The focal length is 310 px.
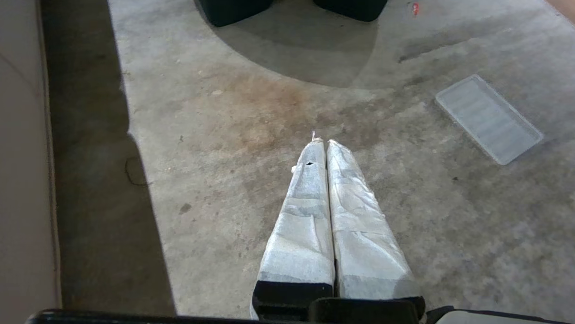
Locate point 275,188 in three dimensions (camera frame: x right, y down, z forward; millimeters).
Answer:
(-30, 66, 764)

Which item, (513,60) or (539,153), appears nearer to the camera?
(539,153)

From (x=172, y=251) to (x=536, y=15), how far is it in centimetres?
145.4

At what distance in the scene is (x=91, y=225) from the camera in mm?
706

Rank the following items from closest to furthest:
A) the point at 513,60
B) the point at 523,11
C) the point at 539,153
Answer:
the point at 539,153 → the point at 513,60 → the point at 523,11

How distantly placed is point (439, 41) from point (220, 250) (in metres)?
0.95

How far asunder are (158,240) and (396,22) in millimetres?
1005

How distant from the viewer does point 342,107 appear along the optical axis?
88.4cm

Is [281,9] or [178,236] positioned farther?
[281,9]

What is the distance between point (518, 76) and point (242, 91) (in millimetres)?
872

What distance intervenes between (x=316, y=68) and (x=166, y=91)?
442 millimetres

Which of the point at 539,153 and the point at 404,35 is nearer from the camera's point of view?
the point at 539,153

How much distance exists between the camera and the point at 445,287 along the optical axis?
26.39 inches

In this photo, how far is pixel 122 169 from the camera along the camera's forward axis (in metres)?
0.77

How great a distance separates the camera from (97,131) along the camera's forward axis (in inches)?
32.25

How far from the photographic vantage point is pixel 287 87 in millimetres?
911

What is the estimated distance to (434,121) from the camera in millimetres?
874

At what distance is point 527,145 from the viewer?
2.770 feet

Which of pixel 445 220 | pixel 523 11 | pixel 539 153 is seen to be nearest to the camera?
pixel 445 220

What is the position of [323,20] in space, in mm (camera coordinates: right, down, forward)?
(123, -477, 1051)

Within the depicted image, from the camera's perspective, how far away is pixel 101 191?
0.74 m

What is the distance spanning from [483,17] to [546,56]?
0.801 feet

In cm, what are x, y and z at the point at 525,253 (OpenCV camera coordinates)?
(55.9, 21.5, 70.9)
